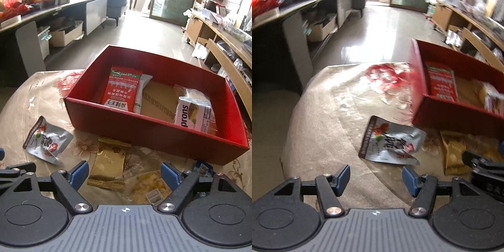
In this image, the depth of the silver pouch seen at <392, 143> is roughly 19.4 centimetres.
The distance separating the silver pouch seen at <392, 143> and the red box seen at <452, 116> is roughly 9.8 centimetres.
Of the red box seen at <452, 116> and point <464, 230>, the camera is closer to point <464, 230>.
Of point <447, 177> and point <341, 37>, the one sitting further away is point <341, 37>.
The camera is separated from point <402, 133> by 19.7 centimetres.
The photo places point <261, 85> at a depth of 41.3 centimetres.
The distance between the camera and point <455, 136> comes out to 21.5 centimetres.
